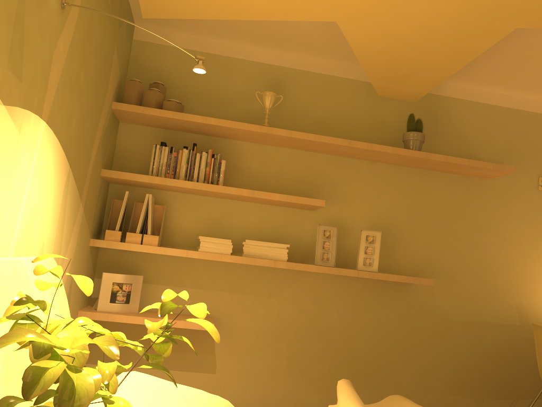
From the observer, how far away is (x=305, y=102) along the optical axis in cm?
324

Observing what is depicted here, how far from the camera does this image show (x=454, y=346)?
3.24 m

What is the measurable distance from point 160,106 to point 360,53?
1.22m

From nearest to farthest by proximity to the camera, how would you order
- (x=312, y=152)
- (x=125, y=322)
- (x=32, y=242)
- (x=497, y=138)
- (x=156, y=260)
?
(x=32, y=242), (x=125, y=322), (x=156, y=260), (x=312, y=152), (x=497, y=138)

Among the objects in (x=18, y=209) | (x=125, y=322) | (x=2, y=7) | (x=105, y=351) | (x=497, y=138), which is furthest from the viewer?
(x=497, y=138)

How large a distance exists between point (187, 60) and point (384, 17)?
1.44 m

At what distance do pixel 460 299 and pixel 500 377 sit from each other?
24.0 inches

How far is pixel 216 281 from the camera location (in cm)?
302

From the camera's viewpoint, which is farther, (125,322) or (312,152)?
(312,152)

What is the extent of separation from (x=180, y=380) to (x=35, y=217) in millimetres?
1647

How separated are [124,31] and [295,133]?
1183mm

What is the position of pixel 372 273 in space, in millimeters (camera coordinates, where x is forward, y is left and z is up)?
(2884, -626, -431)

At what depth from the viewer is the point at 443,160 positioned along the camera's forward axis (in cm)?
304

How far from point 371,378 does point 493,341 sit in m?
0.93

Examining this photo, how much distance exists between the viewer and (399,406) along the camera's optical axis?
1.90 m

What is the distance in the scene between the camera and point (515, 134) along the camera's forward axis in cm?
348

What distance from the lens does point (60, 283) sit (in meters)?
0.78

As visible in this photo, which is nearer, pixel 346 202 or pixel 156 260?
pixel 156 260

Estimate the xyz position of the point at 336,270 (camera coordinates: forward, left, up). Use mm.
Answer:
(2848, -397, -406)

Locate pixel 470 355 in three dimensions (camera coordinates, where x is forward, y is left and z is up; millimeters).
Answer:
(3253, -1381, -1055)

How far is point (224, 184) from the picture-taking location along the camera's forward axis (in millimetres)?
3089

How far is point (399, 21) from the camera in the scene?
222cm

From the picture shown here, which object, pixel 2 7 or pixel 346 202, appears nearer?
pixel 2 7
